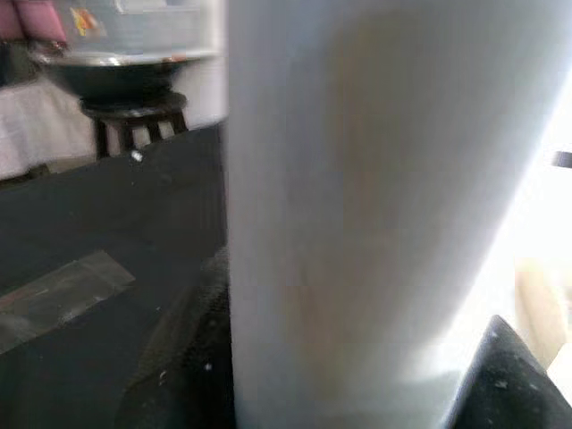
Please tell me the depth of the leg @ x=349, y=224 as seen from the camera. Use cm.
5.3 cm
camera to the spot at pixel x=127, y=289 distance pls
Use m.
0.257 m
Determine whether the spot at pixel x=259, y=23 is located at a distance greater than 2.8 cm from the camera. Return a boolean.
true
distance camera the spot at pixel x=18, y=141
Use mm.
723 mm
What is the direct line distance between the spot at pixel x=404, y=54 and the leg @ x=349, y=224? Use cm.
2.4 cm
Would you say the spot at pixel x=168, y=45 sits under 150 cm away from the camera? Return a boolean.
true
